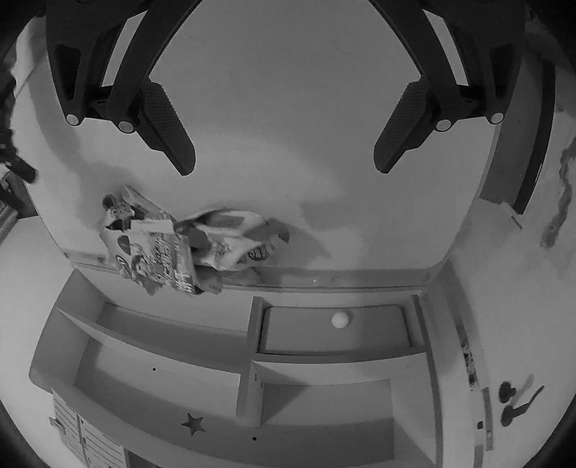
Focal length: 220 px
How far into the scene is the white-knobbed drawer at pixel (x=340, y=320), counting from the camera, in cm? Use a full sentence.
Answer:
The camera sees the white-knobbed drawer at pixel (x=340, y=320) at a depth of 29.9 cm.
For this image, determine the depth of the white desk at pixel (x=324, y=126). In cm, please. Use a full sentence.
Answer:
The distance between the lens and the white desk at pixel (x=324, y=126) is 16.9 cm.
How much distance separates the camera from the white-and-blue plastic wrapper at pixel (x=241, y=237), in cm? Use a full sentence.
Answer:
The camera sees the white-and-blue plastic wrapper at pixel (x=241, y=237) at a depth of 18.4 cm.
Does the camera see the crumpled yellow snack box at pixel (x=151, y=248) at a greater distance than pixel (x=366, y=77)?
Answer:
Yes
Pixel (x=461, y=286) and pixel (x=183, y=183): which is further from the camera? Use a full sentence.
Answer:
Between pixel (x=461, y=286) and pixel (x=183, y=183), the greater distance from the camera belongs to pixel (x=461, y=286).
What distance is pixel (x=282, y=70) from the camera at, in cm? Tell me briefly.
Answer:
From the lens, pixel (x=282, y=70) is about 13.9 cm away.
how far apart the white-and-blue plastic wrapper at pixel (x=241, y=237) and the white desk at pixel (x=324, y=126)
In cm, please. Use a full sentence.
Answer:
Taking depth into account, the white-and-blue plastic wrapper at pixel (x=241, y=237) and the white desk at pixel (x=324, y=126) are 11.7 cm apart.
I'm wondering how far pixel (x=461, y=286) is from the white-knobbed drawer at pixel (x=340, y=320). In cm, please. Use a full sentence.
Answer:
The white-knobbed drawer at pixel (x=340, y=320) and pixel (x=461, y=286) sit about 41.5 cm from each other.
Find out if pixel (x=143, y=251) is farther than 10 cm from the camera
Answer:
Yes
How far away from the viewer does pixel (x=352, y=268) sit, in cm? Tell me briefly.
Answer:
Pixel (x=352, y=268) lies at roughly 28.0 cm from the camera.
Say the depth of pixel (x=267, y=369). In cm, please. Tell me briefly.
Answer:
The depth of pixel (x=267, y=369) is 27.4 cm.
